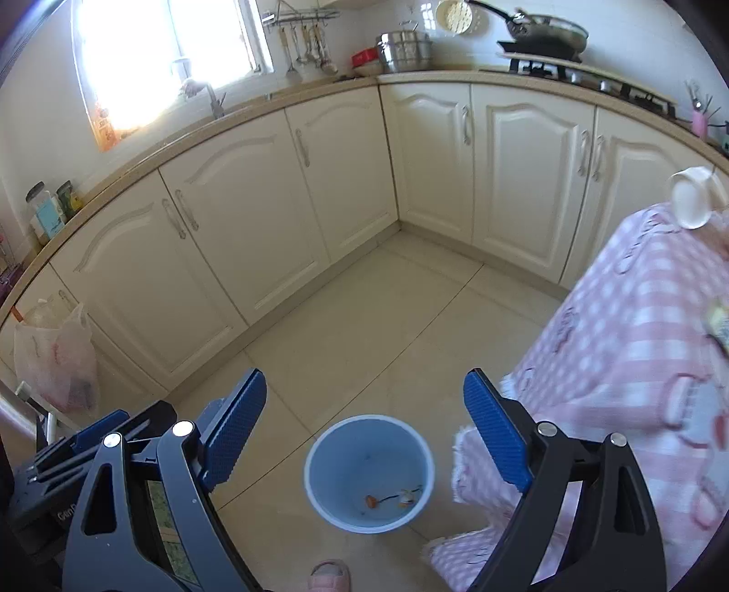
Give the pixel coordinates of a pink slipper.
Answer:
[330, 575]

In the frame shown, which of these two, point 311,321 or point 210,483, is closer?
point 210,483

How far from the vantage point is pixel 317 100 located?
0.788m

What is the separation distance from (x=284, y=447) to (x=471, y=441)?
2.128ft

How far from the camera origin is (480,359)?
2.801 feet

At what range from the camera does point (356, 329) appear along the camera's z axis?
1047mm

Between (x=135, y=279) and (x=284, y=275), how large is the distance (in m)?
0.568

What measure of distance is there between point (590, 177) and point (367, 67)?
1.313m

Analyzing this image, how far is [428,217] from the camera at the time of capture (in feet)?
4.044

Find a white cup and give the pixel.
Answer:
(693, 196)

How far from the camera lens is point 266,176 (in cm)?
81.3

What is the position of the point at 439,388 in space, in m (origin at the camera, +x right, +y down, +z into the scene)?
(0.234, 0.285, 0.816)

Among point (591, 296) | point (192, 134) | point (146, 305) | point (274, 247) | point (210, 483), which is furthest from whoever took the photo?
point (274, 247)

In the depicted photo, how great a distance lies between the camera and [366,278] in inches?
48.45

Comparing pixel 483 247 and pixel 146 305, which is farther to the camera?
pixel 483 247

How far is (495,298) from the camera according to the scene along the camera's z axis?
40.15 inches

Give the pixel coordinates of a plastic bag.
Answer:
[54, 359]

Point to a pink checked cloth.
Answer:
[638,365]

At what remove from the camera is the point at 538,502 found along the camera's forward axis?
40 mm

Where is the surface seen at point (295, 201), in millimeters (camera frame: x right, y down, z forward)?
(-242, -334, 938)

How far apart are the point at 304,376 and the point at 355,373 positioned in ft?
0.598
